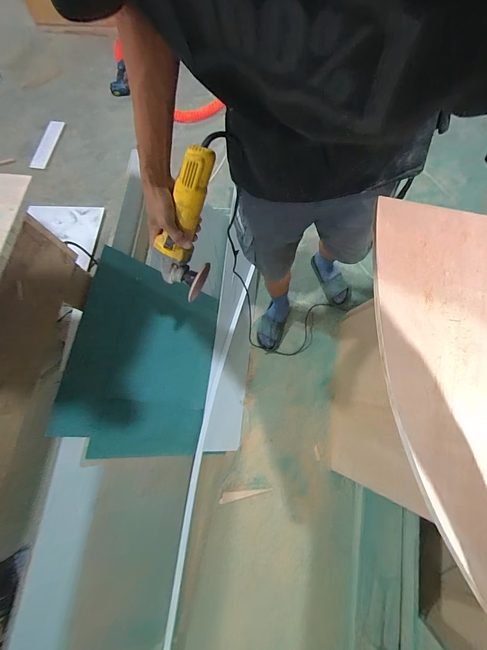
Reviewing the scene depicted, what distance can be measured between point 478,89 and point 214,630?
4.621 ft

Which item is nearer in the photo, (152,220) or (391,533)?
(152,220)

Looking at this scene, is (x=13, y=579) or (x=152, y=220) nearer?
(x=152, y=220)

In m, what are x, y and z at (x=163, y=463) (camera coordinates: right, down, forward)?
(-0.271, 0.471, 0.978)

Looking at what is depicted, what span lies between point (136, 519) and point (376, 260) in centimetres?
98.3

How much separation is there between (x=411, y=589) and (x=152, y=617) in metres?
0.78

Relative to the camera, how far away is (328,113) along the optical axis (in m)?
0.28

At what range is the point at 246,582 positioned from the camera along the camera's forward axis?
1018 millimetres

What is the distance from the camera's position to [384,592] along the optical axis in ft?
2.89

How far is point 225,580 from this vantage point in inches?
39.79

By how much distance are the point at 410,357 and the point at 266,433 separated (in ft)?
2.86

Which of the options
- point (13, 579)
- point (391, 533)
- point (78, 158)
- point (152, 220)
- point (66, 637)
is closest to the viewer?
point (152, 220)

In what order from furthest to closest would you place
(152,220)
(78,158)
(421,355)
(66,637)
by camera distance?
(78,158) > (66,637) > (152,220) > (421,355)

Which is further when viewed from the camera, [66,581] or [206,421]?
[206,421]

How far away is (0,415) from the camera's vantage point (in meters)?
0.60

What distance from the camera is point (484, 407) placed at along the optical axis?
37.7cm

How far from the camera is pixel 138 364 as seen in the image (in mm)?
919

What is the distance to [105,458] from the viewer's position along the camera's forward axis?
0.84 m

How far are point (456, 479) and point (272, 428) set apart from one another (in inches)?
33.98

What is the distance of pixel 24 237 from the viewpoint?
57.4cm

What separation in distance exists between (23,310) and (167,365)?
18.46 inches

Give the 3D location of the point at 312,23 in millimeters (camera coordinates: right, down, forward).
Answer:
(51, -222, 212)

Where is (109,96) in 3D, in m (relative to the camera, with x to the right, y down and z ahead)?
(-0.793, -1.347, 1.693)
